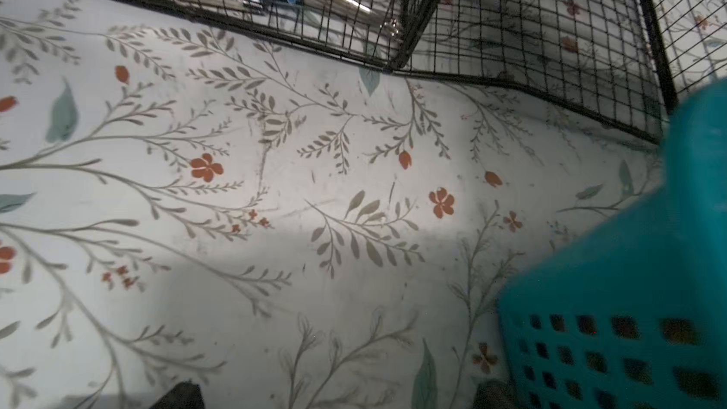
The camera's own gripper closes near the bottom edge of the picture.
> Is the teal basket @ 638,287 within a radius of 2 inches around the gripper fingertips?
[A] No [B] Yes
A
